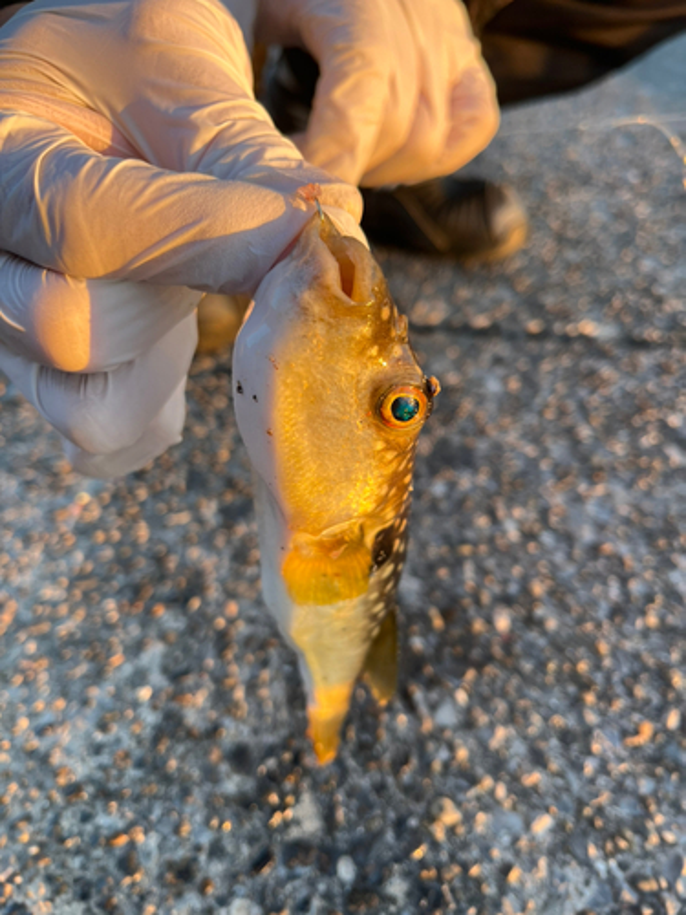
- At what distance from the camera does the surface at (339, 643) appear in millimetres?
- The photo places the surface at (339, 643) at a depth of 239 millimeters.
- What's the depth of the yellow-orange pufferfish in this frame in millimetres?
- Seen from the camera, the yellow-orange pufferfish lies at a depth of 191 millimeters.
- From the camera's point of view, is the surface at (278, 432) or the surface at (460, 127) farther away?
- Comparing how far the surface at (460, 127) and the surface at (278, 432) are from the camera, the farther is the surface at (460, 127).
- Give the depth of the surface at (77, 416) relative to the camera. Use millimetres.
- Relative to the camera, the surface at (77, 416) sits at a depth of 227 millimeters.
- How far is it from the yellow-orange pufferfish located at (333, 462) over to the surface at (278, 432) in millimetres?
- As the crow flies, the yellow-orange pufferfish located at (333, 462) to the surface at (278, 432) is 15 millimeters.
- Roughly how far is the surface at (460, 127) from the surface at (339, 643) in the actual scene in millimetres?
- From the surface at (460, 127) to the surface at (339, 643) it is 173 millimeters.
